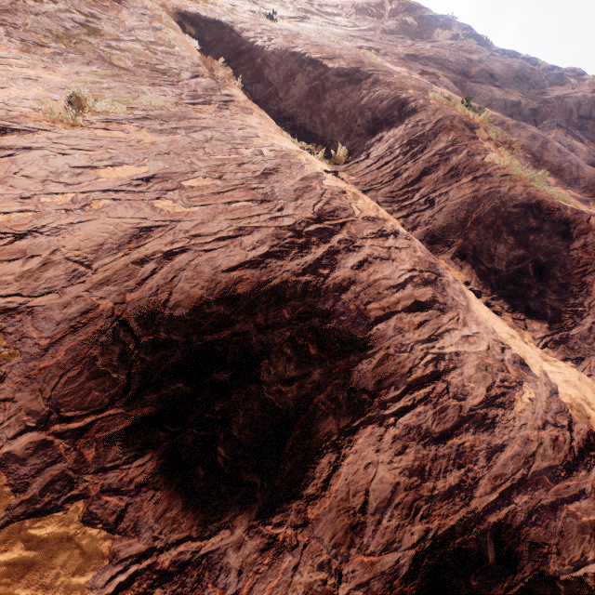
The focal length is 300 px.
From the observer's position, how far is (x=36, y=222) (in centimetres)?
367

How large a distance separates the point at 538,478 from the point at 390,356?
173 cm

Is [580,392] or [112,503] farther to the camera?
[580,392]

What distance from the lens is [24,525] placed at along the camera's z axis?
2420 mm

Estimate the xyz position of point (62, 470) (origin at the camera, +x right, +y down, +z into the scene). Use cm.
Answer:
(-212, 156, 268)

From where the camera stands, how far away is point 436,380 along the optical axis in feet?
10.9

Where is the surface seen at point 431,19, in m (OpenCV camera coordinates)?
(12.64, -26.19, 27.98)

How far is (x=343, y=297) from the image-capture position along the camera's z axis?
3.74 m

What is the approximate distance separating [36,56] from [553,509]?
1182cm

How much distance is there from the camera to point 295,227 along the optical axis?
4332mm

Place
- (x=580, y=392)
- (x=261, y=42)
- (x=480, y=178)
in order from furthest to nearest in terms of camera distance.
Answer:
(x=261, y=42) > (x=480, y=178) > (x=580, y=392)

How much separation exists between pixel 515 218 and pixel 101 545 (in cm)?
949

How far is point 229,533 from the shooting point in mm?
2857

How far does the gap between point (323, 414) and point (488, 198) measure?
23.5 ft

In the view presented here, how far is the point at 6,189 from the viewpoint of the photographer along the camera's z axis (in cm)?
389

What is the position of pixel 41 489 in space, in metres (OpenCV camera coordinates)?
(-2.21, 1.66, 2.57)

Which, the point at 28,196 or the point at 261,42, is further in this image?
the point at 261,42

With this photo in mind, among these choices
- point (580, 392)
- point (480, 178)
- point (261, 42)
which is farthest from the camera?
point (261, 42)

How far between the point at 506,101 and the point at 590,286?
61.3 ft

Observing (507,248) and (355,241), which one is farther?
(507,248)

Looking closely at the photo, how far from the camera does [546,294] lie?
691cm

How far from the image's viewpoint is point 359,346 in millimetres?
3559

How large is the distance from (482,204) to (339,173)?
4050mm
